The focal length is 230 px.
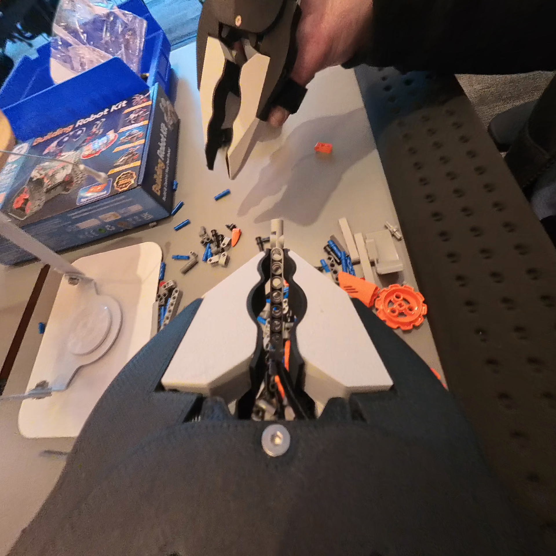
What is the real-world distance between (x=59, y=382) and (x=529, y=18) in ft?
1.929

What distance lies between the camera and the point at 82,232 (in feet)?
1.111

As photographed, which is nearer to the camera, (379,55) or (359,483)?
(359,483)

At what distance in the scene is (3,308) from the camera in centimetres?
35.7

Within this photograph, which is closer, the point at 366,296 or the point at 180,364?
the point at 180,364

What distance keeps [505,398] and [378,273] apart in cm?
11.8

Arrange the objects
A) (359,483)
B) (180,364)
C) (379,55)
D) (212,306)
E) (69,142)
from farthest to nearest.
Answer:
(69,142), (379,55), (212,306), (180,364), (359,483)

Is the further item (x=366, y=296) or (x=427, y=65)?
(x=427, y=65)

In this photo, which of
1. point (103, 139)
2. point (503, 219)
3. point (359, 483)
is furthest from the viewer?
point (103, 139)

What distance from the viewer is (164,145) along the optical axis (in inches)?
13.82

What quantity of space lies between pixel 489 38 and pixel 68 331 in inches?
21.57

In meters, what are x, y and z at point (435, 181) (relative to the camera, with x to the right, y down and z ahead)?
(0.154, -0.094, 0.227)

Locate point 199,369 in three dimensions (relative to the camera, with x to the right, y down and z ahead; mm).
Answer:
(-23, 27, 68)

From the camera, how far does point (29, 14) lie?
6.333 ft

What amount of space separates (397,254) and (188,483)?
0.782 feet

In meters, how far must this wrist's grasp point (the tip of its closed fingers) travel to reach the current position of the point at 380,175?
0.195

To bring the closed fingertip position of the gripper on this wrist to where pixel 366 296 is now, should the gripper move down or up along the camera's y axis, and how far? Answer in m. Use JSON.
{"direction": "down", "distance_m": 0.031}

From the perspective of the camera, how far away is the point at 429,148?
242 mm

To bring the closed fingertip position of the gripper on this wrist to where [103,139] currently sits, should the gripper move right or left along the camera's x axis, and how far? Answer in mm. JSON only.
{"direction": "left", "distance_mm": 257}

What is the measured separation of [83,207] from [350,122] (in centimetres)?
36.9

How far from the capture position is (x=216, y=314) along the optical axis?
87mm

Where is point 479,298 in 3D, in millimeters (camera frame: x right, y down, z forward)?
(157, 16, 181)

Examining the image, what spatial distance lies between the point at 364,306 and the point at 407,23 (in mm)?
280

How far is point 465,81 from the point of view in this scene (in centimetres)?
117.8

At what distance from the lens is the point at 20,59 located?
1.556 ft

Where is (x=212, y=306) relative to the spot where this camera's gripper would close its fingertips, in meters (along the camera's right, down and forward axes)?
(-0.025, 0.027, -0.061)

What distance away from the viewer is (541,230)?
7.35 inches
